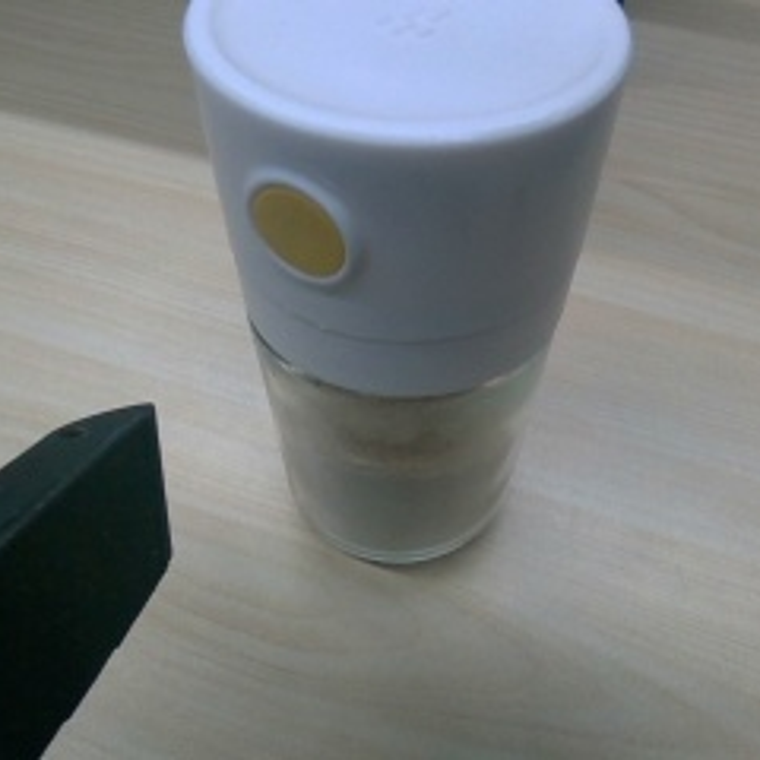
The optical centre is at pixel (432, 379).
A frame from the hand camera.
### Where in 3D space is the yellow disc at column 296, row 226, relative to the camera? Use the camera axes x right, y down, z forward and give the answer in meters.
(-0.021, -0.023, 0.106)

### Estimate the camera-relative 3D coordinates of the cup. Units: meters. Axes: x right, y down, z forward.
(-0.004, -0.036, 0.094)

